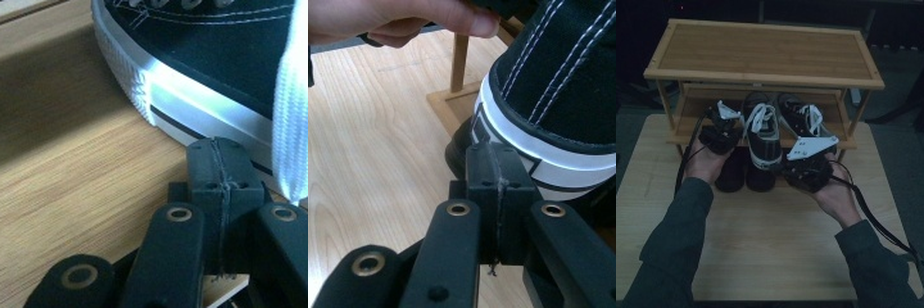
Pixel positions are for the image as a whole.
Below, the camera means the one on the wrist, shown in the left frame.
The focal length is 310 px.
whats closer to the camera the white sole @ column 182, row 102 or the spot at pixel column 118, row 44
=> the white sole @ column 182, row 102
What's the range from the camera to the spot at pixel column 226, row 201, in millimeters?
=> 73 millimeters
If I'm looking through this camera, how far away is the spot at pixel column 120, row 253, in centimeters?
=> 10.2 centimeters
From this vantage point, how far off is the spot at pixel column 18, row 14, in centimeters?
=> 20.0 centimeters
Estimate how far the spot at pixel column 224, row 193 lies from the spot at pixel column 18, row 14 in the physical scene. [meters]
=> 0.189 meters
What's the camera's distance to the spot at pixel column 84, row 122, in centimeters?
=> 14.1 centimeters
